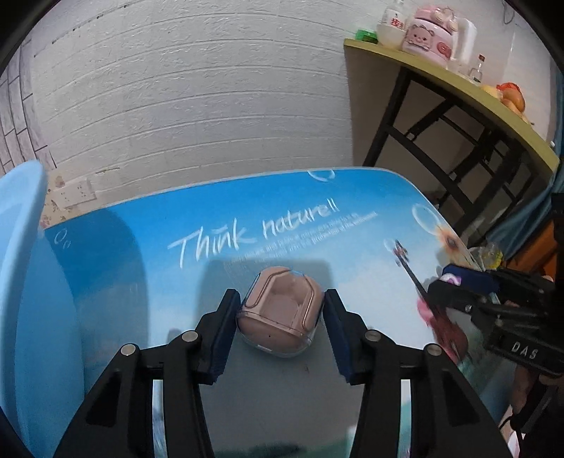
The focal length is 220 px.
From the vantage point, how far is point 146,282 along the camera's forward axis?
13.0 centimetres

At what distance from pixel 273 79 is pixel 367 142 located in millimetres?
454

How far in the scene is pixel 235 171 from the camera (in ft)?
2.24

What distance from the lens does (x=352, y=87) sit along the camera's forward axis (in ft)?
1.77

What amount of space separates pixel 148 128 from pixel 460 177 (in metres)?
0.82

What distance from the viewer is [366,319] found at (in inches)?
5.35

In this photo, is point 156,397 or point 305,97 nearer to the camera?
point 156,397

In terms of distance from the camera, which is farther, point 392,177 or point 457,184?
point 457,184

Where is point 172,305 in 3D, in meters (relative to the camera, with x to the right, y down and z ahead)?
(-0.071, 0.043, 0.124)

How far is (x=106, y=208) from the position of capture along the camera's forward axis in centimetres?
16.7

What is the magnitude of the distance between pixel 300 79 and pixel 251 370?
25.62 inches

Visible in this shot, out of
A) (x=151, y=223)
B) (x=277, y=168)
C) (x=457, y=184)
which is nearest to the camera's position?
(x=151, y=223)

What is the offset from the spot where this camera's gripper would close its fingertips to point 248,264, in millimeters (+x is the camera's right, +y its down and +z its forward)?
(-23, -17, 23)

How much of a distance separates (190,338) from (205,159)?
636mm

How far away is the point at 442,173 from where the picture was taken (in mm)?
419

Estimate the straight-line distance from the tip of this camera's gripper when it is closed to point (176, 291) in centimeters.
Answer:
7.0

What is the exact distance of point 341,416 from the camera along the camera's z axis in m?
0.09

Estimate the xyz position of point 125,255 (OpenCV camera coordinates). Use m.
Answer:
(-0.124, 0.013, 0.140)

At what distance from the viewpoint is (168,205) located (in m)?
0.18

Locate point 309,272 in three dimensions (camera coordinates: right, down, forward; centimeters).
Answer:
(2.0, 2.4, 15.6)

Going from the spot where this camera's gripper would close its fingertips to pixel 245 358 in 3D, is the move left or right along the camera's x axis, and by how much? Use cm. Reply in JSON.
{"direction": "left", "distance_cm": 2.1}

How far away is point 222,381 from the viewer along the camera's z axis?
100mm

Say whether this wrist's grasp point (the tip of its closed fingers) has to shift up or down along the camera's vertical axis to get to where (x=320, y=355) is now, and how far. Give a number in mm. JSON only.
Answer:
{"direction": "down", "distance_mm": 37}

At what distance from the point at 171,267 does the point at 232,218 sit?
65mm

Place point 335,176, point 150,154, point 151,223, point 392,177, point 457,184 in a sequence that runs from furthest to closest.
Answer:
point 150,154 > point 457,184 > point 392,177 > point 335,176 > point 151,223

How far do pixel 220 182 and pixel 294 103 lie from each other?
49.1 centimetres
